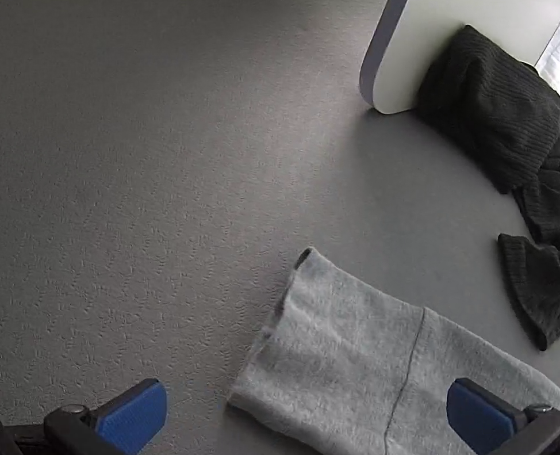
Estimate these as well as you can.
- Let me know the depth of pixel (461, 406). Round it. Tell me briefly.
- 12 cm, roughly.
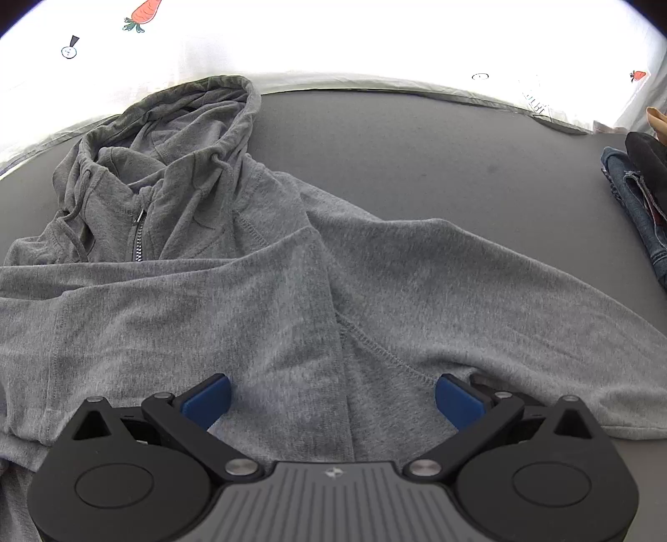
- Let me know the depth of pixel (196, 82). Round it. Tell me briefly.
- 28 cm, roughly.
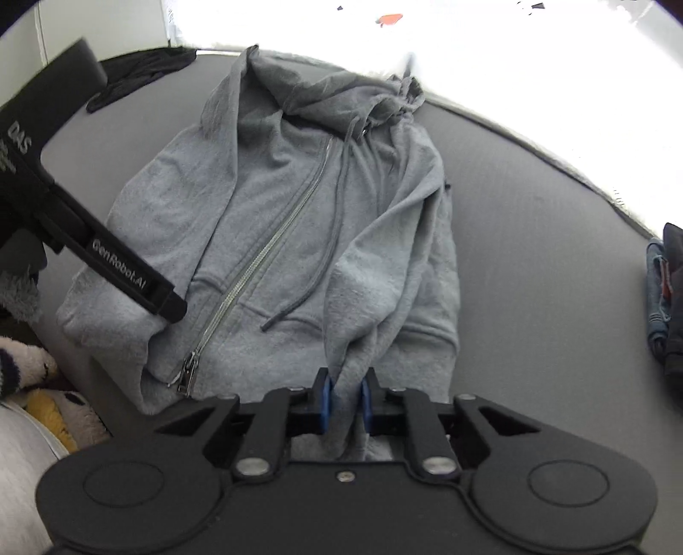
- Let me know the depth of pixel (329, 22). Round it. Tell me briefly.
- 50 cm, roughly.
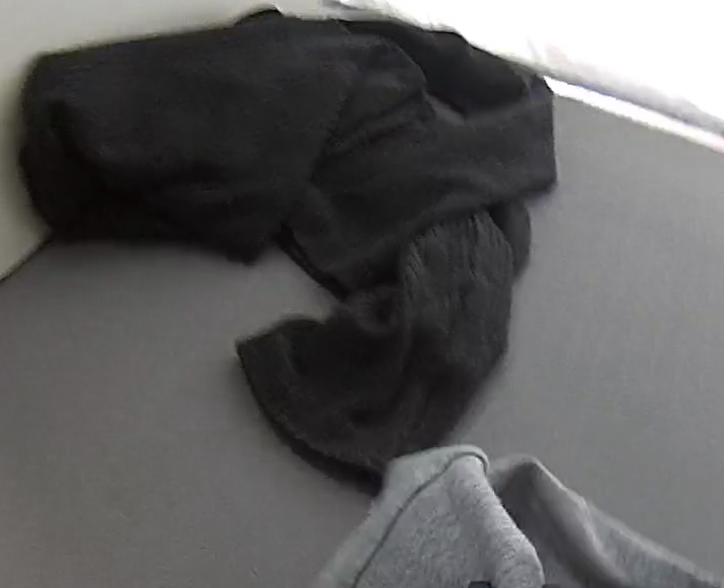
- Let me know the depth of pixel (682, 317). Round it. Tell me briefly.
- 38 cm, roughly.
